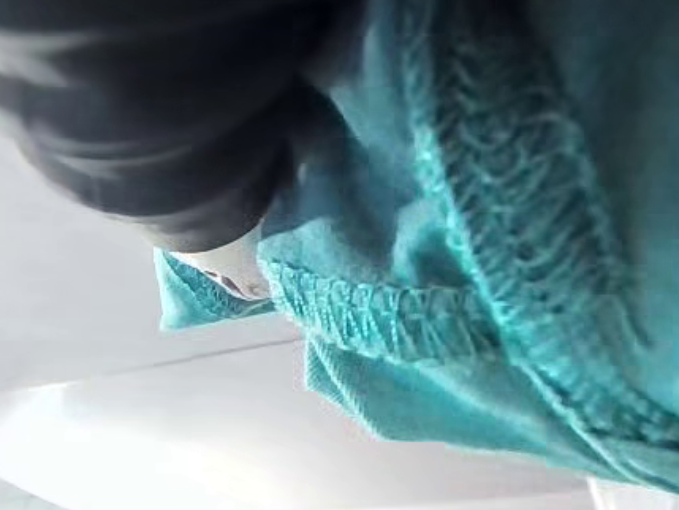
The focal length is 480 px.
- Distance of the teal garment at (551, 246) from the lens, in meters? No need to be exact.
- About 0.05m.
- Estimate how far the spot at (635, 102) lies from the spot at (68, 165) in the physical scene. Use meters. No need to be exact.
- About 0.07m.
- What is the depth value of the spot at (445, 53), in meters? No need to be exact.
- About 0.05m.
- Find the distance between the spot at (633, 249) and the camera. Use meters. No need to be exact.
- About 0.05m.
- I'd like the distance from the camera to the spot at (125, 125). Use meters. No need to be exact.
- About 0.06m.
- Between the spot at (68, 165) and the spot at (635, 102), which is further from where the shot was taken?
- The spot at (68, 165).
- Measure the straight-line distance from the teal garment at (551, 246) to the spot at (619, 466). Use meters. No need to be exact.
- About 0.03m.
